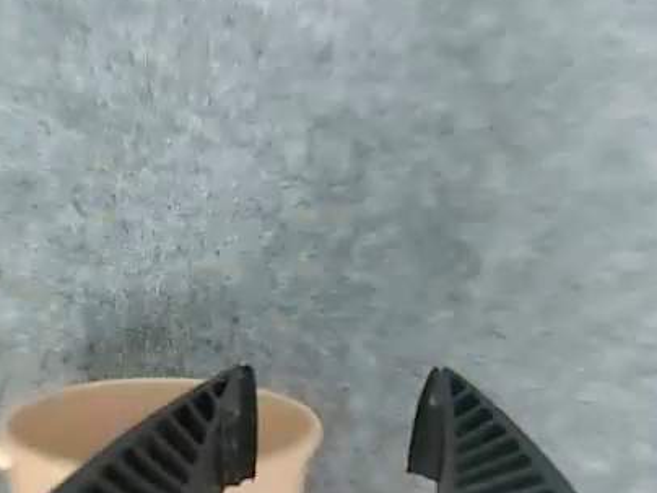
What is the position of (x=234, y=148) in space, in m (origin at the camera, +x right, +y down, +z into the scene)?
(-0.029, -0.030, 0.226)

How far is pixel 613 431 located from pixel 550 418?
0.077 ft

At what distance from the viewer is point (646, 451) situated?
248 millimetres

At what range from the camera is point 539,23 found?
0.26m

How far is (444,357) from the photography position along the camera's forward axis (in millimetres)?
235

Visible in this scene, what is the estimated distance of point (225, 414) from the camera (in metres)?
0.12

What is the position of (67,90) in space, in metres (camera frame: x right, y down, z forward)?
(-0.076, -0.046, 0.215)

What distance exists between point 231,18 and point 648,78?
0.474 ft

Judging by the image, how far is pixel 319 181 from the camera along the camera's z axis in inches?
9.13

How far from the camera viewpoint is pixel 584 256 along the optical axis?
0.827 ft

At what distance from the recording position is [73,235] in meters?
0.21

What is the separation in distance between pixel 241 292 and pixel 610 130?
138 mm

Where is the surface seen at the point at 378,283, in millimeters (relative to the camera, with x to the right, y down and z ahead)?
(16, 12, 234)

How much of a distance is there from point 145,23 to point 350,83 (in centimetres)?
6.6

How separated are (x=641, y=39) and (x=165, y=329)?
190 millimetres

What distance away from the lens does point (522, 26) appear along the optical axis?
0.834 ft

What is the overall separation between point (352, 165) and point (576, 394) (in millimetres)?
105

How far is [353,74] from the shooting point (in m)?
0.24
